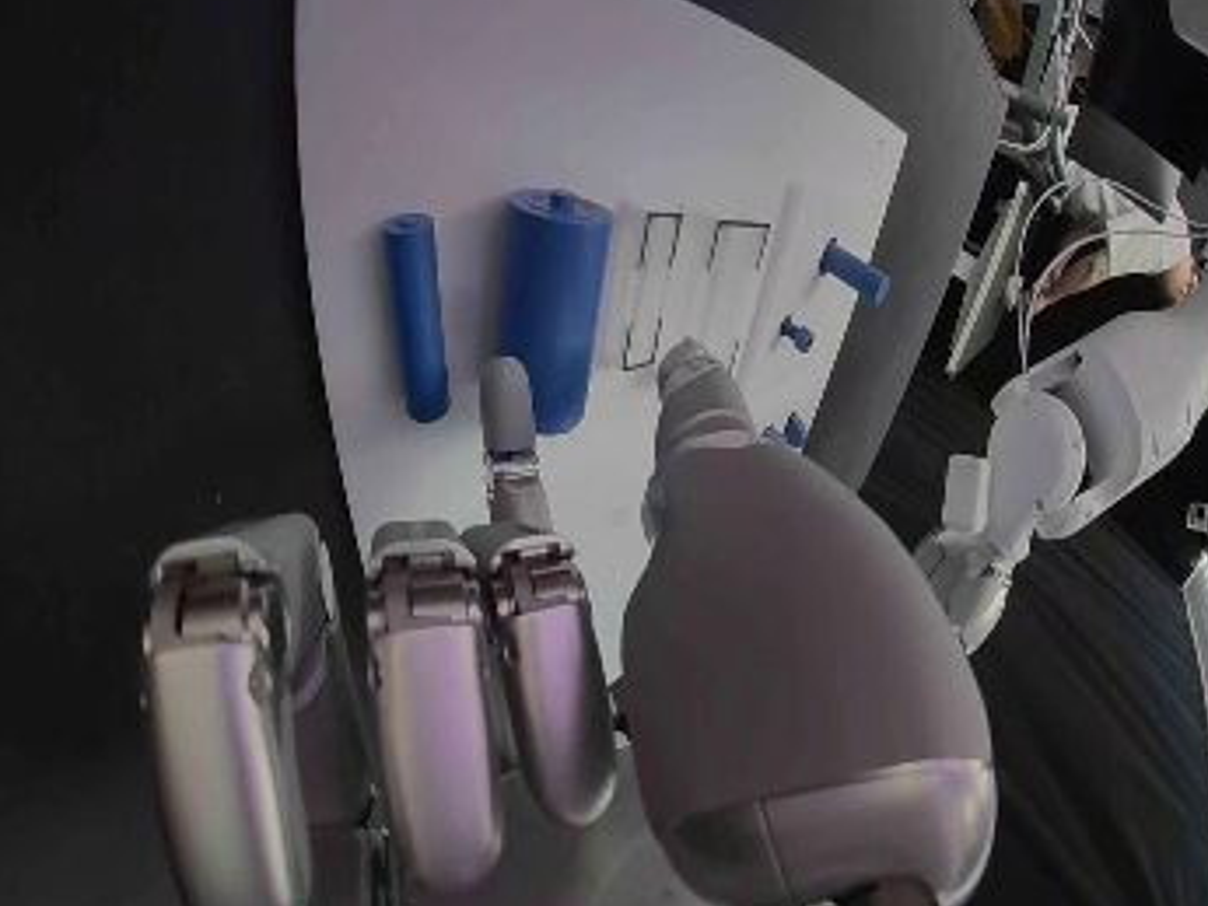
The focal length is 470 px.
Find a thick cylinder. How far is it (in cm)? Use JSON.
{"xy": [554, 285], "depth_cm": 13.2}
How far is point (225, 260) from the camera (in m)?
0.090
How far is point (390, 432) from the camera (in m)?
0.148
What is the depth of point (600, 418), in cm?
21.8
